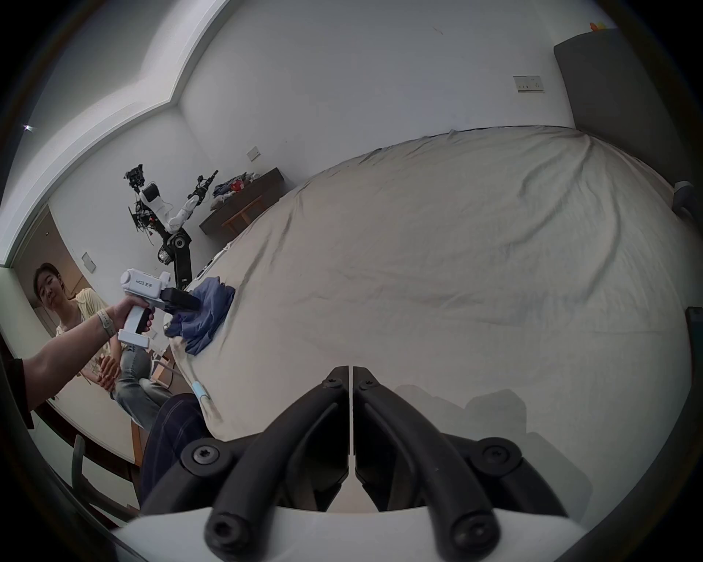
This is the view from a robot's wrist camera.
Question: How far back from the lens is pixel (423, 178)?
Answer: It's roughly 49.5 cm from the lens.

Question: How far back from the lens is pixel (332, 361)?
Answer: It's roughly 21.4 cm from the lens.

Question: How far back from the lens is pixel (514, 270)?
Answer: It's roughly 18.7 cm from the lens.

Question: How far back from the lens is pixel (174, 265)?
Answer: It's roughly 130.0 cm from the lens.

Question: How far back from the lens is pixel (491, 211)?
Answer: It's roughly 27.5 cm from the lens.

Question: How far back from the lens is pixel (458, 411)?
Answer: It's roughly 12.6 cm from the lens.

